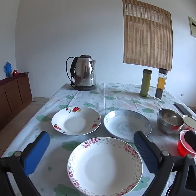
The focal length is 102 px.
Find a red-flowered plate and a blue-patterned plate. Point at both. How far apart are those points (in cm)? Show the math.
Red-flowered plate: at (76, 120), depth ≈ 38.7 cm
Blue-patterned plate: at (127, 124), depth ≈ 36.3 cm
Offset across the image ≈ 19.6 cm
Depth offset = 38.7 − 36.3 = 2.4 cm
Straight-line distance = √(offset across the image² + depth offset²) = √(19.6² + 2.4²) = 19.7 cm
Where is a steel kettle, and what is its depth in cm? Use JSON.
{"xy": [83, 72], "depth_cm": 67.5}
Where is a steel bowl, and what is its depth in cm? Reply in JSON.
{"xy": [170, 120], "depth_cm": 32.5}
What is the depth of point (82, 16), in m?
1.41
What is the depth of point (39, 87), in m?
2.18
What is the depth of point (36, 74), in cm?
205.0
